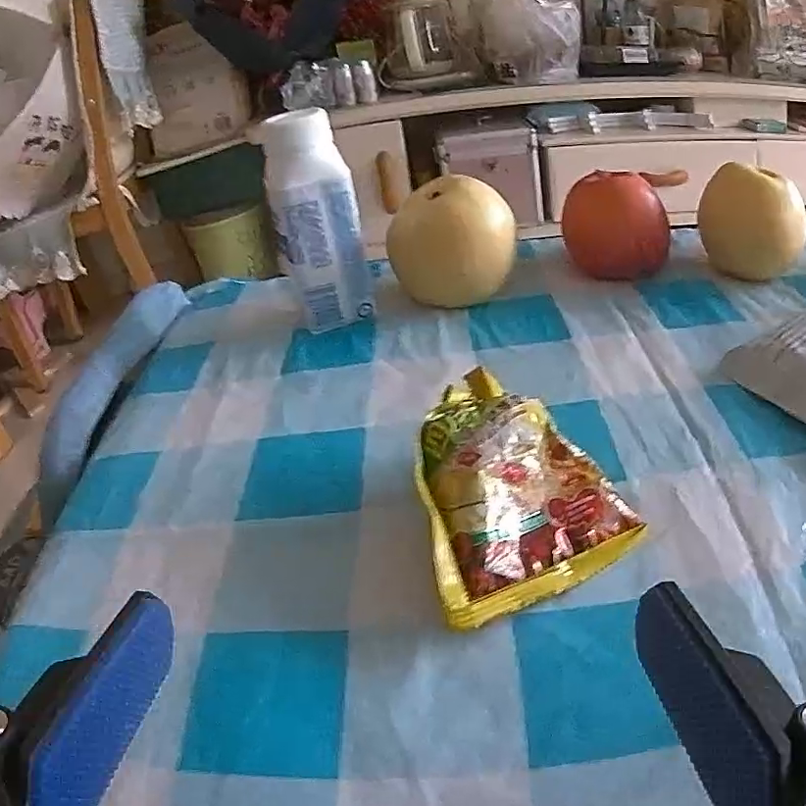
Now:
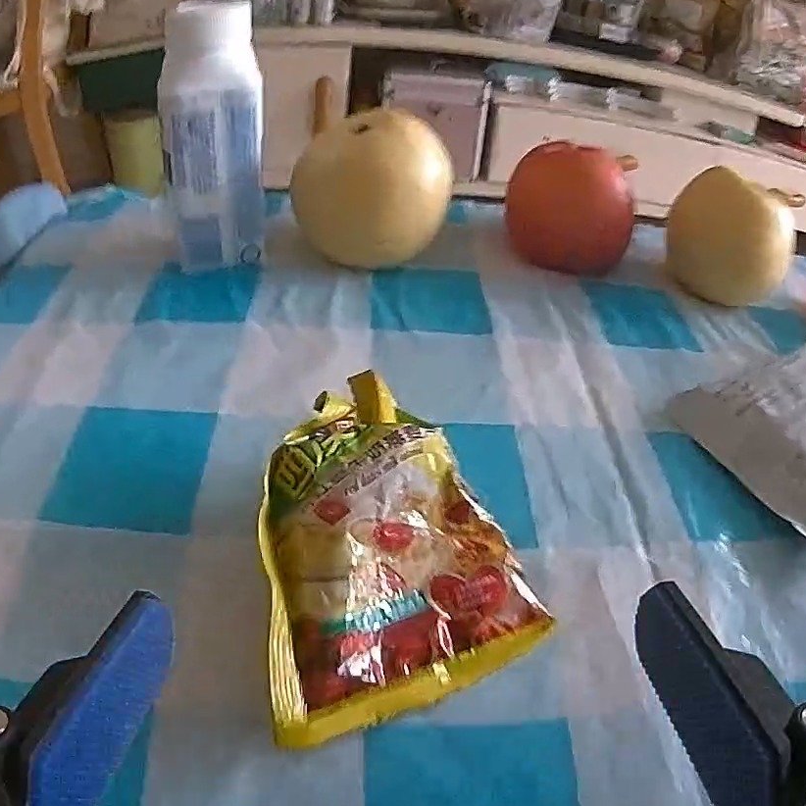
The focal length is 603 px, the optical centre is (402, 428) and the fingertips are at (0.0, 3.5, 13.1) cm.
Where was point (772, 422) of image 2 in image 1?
[803, 358]
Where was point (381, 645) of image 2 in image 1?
[518, 550]
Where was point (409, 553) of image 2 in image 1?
[528, 484]
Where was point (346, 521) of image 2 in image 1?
[479, 463]
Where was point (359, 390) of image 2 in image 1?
[473, 383]
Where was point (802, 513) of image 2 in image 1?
out of view
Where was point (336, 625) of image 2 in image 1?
[482, 535]
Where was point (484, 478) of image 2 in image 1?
[578, 436]
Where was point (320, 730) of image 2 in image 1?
[479, 613]
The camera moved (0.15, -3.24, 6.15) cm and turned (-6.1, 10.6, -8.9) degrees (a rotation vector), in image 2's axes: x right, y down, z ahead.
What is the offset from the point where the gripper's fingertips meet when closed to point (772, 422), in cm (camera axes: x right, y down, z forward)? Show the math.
In image 1: (803, 358)
Lens distortion: too large to triangulate
Estimated depth ≈ 21.4 cm
Right of the camera ≈ 15.2 cm
Down from the camera ≈ -0.3 cm
From the fingertips = (right, down, depth) − fingertips = (15.2, -0.3, 21.4) − (0.0, 3.5, 13.1) = (15.2, -3.8, 8.3) cm
Between the fingers? no
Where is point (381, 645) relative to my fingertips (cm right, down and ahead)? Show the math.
In image 1: (518, 550)
Lens distortion: small
Corrected for the turn = (518, 550) rotated by (6.1, -10.6, 8.9) degrees = (390, 490)
Shift in y = 490 − 645 = -155 px
Pixels from centre = 490 − 428 = 62 px
Depth = (focal length × move down − pixels from centre × move ahead) / shift = (603 × (-3.24) − 62 × 6.15) / (-155) = (-1953.72 − 381.3) / (-155) = -2335.02 / (-155) = 15.1 cm
Right of the camera ≈ -0.5 cm
Down from the camera ≈ 5.7 cm
From the fingertips = (right, down, depth) − fingertips = (-0.5, 5.7, 15.1) − (0.0, 3.5, 13.1) = (-0.5, 2.2, 2.0) cm
Between the fingers? no
